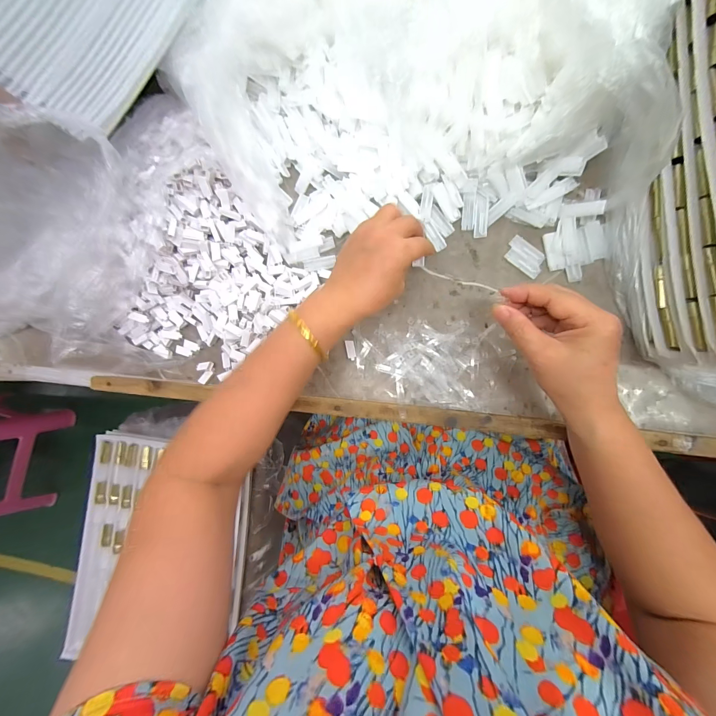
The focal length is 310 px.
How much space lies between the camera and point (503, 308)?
26.9 cm

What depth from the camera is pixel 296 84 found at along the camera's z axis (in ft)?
1.26

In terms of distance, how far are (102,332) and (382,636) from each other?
0.41 meters

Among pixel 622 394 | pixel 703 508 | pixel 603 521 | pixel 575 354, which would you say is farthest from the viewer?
pixel 703 508

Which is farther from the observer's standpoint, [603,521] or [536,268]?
[536,268]

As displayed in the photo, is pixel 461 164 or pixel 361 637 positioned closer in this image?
pixel 361 637

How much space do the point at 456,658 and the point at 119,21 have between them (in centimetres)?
59.7

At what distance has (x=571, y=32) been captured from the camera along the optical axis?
256 millimetres

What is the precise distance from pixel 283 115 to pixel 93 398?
1459 mm

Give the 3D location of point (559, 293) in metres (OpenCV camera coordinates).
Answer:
(0.159, -0.051, 0.244)

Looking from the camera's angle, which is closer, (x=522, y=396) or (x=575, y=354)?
(x=575, y=354)

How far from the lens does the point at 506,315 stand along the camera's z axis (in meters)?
0.27

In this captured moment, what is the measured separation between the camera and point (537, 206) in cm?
34.3

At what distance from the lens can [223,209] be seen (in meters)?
0.38

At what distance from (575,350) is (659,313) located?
0.471ft

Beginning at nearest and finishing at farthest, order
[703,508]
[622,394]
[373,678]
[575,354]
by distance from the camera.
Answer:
[373,678] < [575,354] < [622,394] < [703,508]

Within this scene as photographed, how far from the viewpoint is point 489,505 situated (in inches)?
10.37

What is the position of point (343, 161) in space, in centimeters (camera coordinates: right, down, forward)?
(-1.7, -23.1, 36.5)

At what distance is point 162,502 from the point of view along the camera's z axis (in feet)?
0.78

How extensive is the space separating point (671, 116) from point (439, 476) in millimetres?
372

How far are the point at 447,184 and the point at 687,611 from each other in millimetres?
433

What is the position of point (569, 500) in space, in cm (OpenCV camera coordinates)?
(23.3, 15.7, 34.2)

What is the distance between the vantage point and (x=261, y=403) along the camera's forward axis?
0.891 ft
